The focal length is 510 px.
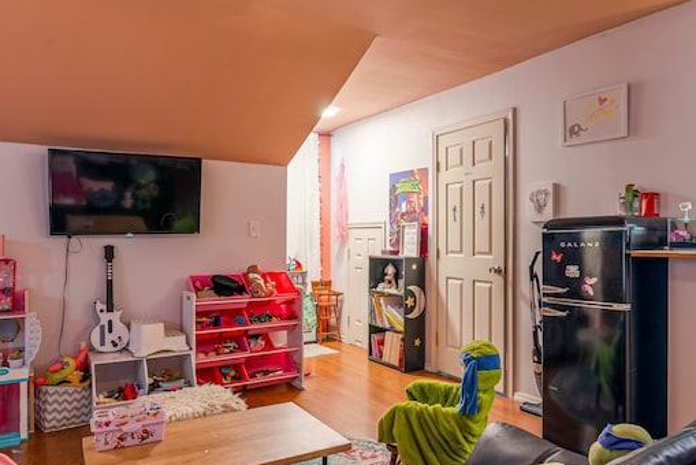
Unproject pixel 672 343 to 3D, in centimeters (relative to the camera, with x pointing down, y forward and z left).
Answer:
(58, 261, -169)

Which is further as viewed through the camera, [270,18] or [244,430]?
[270,18]

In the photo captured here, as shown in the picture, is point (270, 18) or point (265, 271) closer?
point (270, 18)

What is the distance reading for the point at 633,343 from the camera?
268 centimetres

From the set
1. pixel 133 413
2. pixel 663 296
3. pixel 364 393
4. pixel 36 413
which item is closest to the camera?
pixel 133 413

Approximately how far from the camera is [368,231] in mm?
5522

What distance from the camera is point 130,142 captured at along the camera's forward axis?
12.2 feet

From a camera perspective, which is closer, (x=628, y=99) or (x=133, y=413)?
(x=133, y=413)

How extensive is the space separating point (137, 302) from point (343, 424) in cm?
176

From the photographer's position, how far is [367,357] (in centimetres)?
510

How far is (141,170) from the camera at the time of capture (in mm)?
3627

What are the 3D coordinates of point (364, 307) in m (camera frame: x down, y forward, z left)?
(0.81, 5.50, -0.18)

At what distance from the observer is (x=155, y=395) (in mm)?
3197

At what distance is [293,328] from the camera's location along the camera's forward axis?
4168mm

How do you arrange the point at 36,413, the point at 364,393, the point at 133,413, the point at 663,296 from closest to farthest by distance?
1. the point at 133,413
2. the point at 663,296
3. the point at 36,413
4. the point at 364,393

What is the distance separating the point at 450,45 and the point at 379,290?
2.41 metres

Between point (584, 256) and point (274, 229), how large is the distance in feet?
8.09

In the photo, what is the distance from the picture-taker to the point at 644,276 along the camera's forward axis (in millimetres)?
2740

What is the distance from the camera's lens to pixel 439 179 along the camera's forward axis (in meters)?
4.54

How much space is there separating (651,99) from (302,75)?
2.19 meters

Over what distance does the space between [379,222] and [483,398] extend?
10.7 ft

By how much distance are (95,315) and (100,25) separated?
1.94 metres

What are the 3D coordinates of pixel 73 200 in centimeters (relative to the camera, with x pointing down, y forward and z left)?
(-21, 342, 184)
